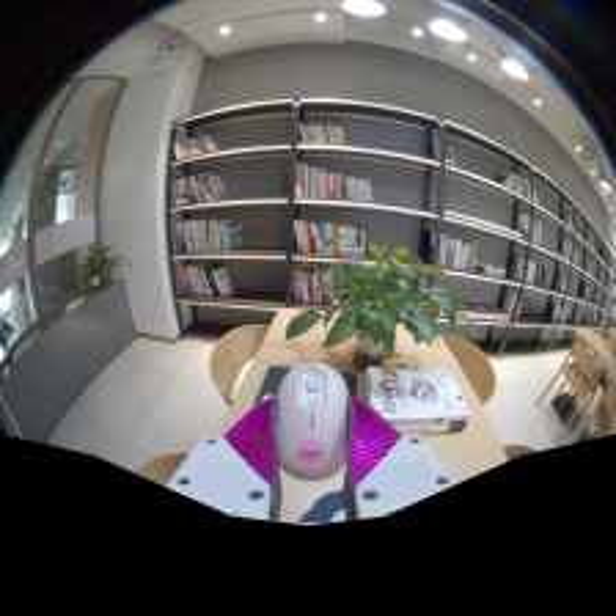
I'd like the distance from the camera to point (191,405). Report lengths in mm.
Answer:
1447
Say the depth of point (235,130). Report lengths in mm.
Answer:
1684
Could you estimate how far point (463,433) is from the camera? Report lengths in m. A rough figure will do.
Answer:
0.45
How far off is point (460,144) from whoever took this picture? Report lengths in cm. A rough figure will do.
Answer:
145
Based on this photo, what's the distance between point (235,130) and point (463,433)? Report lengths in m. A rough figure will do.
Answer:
2.54
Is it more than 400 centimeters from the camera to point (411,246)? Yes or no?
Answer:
No
